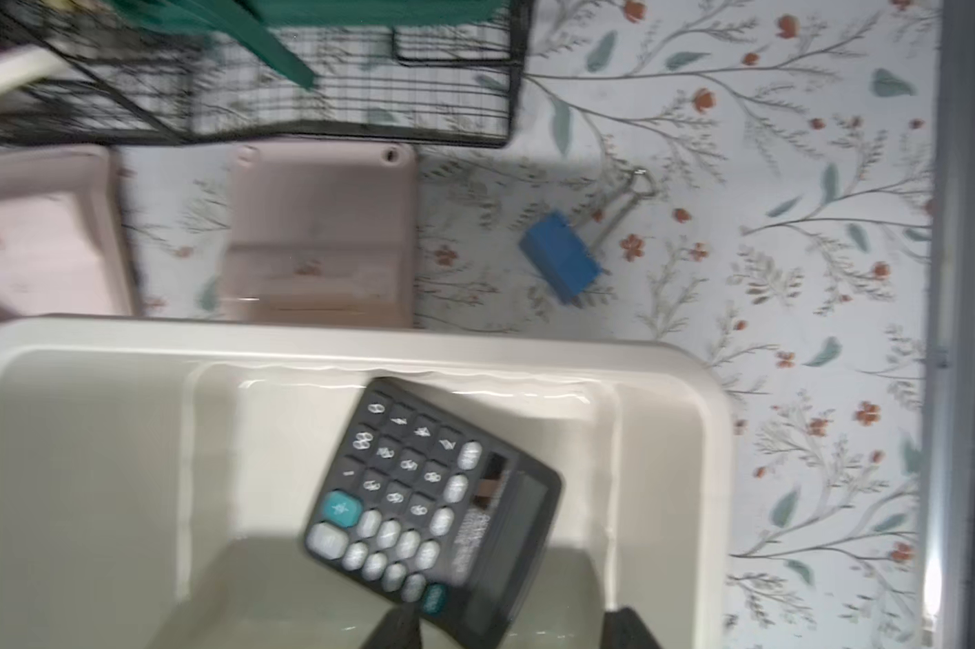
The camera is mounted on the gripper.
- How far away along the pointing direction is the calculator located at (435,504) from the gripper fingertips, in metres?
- About 0.162 metres.
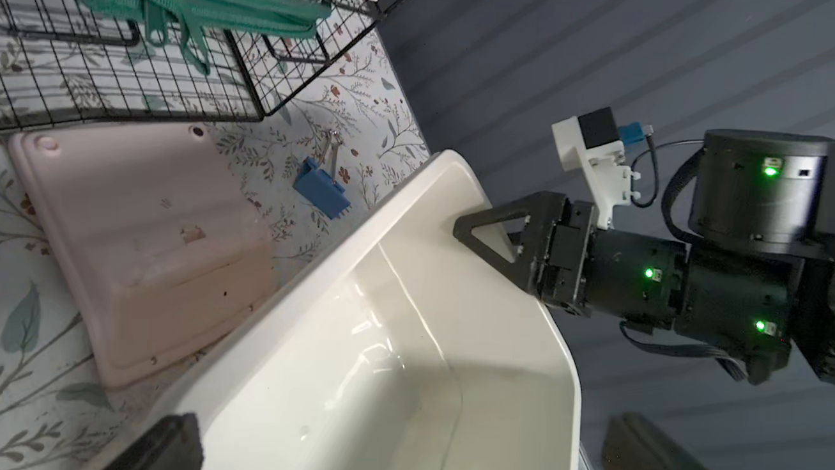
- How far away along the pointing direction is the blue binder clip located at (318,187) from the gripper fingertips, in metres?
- About 0.289 metres.
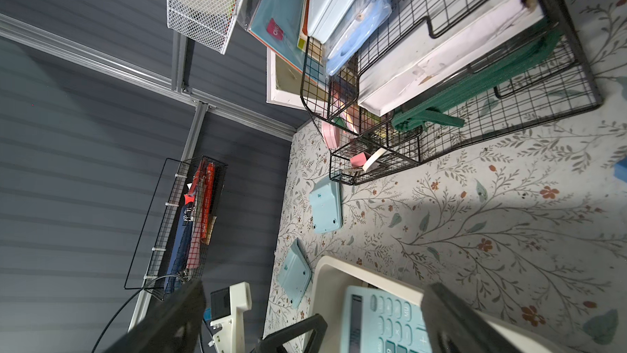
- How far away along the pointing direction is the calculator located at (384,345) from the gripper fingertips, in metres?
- About 0.097 metres.
